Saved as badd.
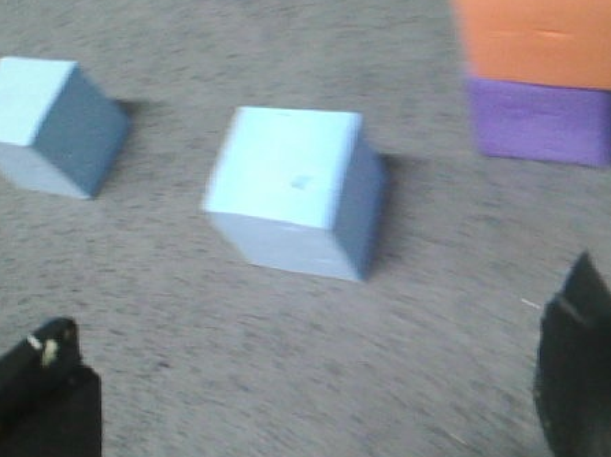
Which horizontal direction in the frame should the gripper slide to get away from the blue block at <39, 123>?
right
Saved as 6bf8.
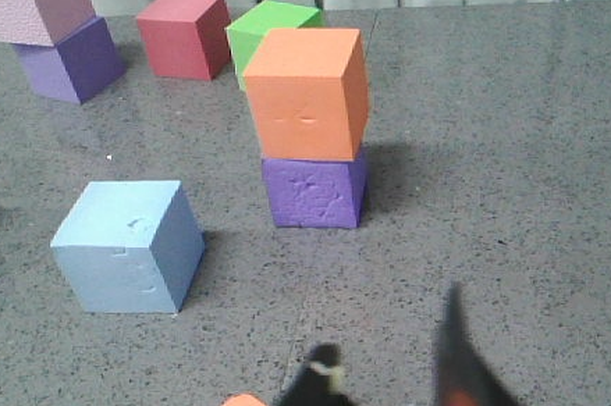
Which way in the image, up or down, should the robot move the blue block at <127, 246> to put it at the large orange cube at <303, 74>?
up
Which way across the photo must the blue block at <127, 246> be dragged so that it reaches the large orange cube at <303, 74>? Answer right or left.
right
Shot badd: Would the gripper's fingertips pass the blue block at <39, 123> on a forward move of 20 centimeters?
No.
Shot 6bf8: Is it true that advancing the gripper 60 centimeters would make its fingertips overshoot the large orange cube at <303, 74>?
Yes.
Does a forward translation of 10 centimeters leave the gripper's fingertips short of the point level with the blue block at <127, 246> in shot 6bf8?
Yes.
